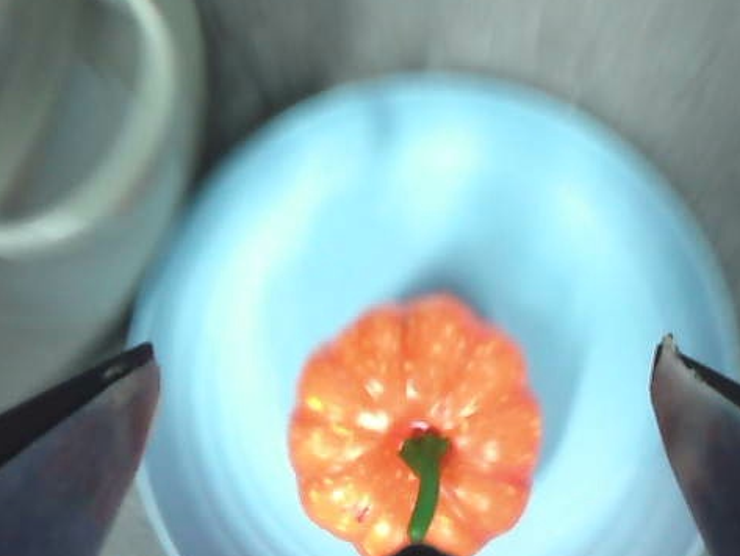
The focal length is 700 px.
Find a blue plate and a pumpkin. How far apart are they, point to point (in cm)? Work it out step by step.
Blue plate: at (393, 188), depth ≈ 26.7 cm
Pumpkin: at (415, 431), depth ≈ 19.8 cm
Gap across the image ≈ 7.2 cm
Depth gap = 26.7 - 19.8 = 6.9 cm
Distance = √(gap across the image² + depth gap²) = √(7.2² + 6.9²) = 10.0 cm
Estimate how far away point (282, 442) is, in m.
0.254
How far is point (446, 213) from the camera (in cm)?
26.5
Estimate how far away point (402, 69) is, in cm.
27.9
